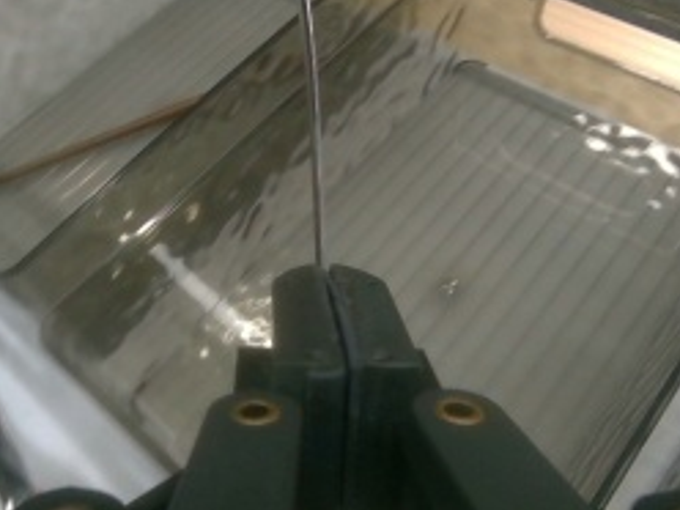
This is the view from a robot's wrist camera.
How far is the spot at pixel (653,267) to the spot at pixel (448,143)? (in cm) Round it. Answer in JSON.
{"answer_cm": 11}
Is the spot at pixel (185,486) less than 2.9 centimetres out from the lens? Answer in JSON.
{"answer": false}
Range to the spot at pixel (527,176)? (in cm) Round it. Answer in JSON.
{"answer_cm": 30}
